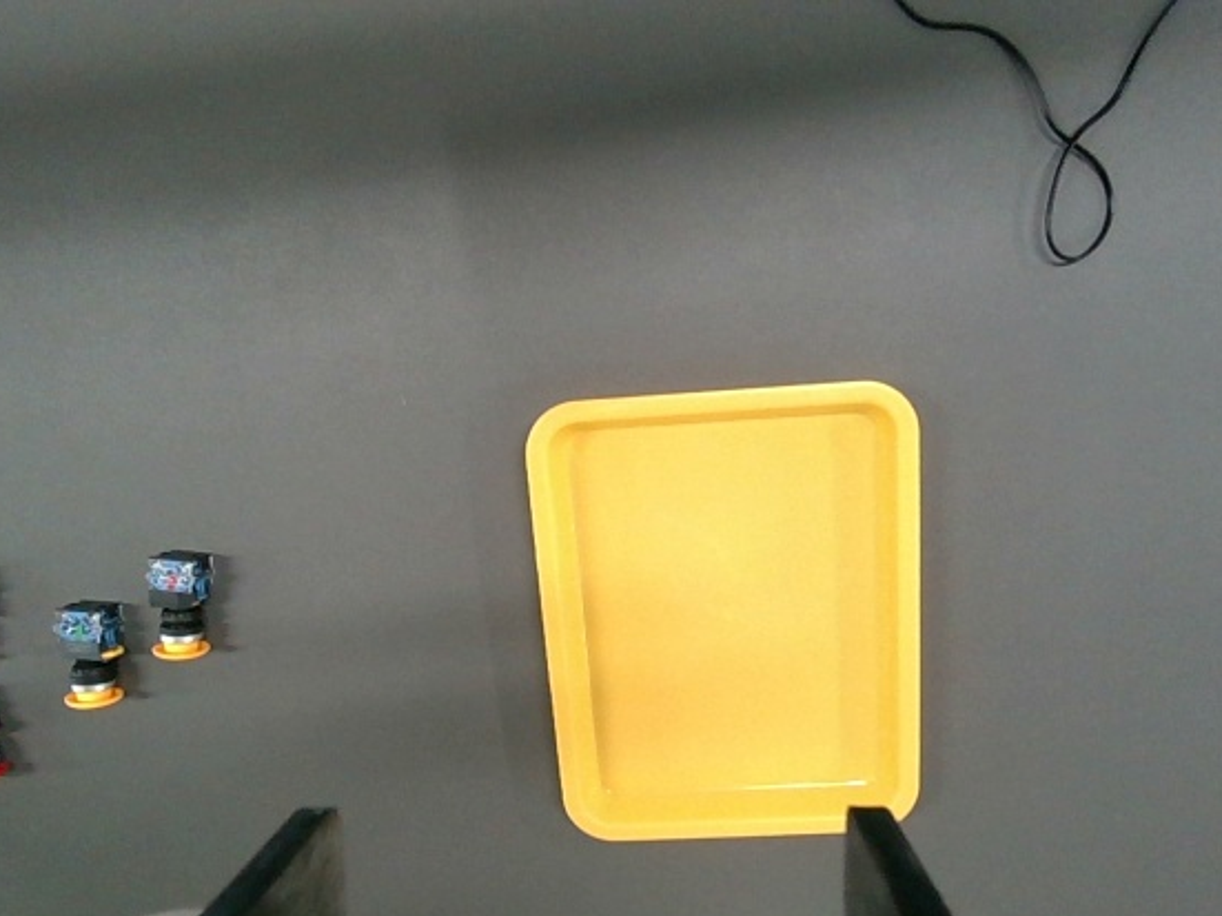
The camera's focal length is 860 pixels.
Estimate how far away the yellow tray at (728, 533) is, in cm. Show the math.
Actual size ≈ 26.4 cm
Edge pixels: (544, 625), (916, 602)
Apparent size = √((916 − 544)² + (625 − 602)²) = 373 px
Distance = focal length × actual size ÷ apparent size = 860 × 26.4 ÷ 373 = 60.9 cm
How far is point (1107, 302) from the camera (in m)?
0.574
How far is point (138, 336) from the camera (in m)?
0.622
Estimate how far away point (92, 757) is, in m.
0.706
